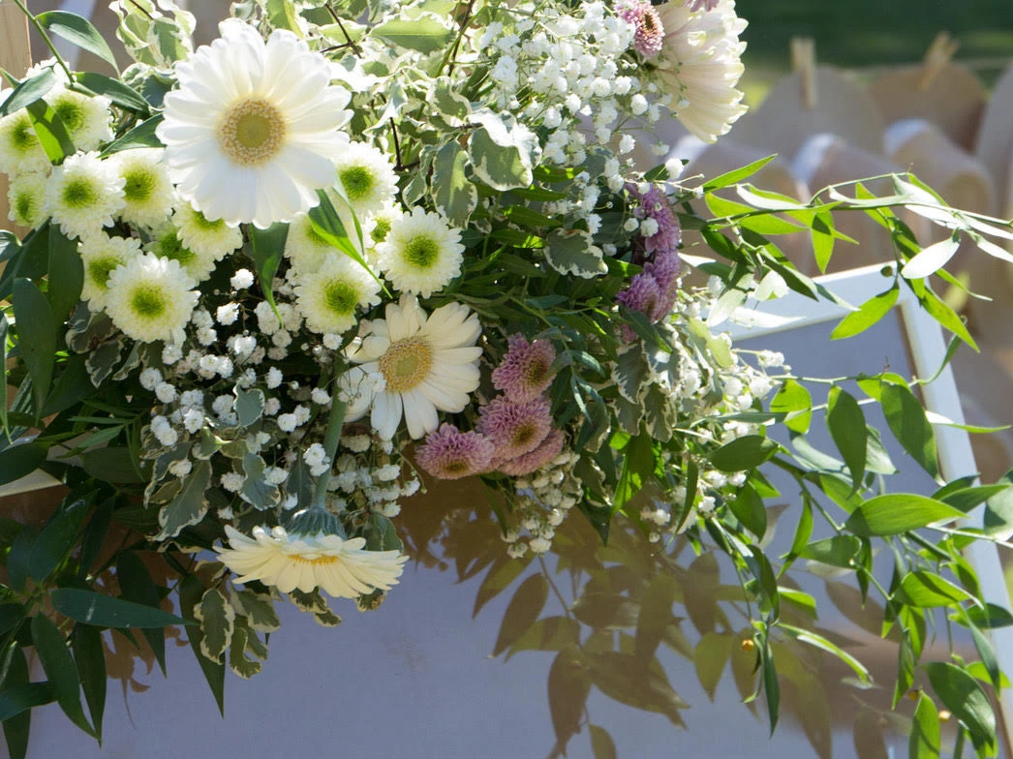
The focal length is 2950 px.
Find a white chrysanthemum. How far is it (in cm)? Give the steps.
Pixel: (255, 125)
Endpoints: (241, 223), (270, 33)
Size in the image = sqrt((270 - 241)**2 + (223 - 33)**2) = 192 px
Actual size ~ 9.4 cm
Depth = focal length * actual size / size in the image = 2950 * 9.4 / 192 = 144.4 cm
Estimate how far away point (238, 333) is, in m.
1.510
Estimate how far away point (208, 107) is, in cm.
144.8
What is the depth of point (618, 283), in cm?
157.6
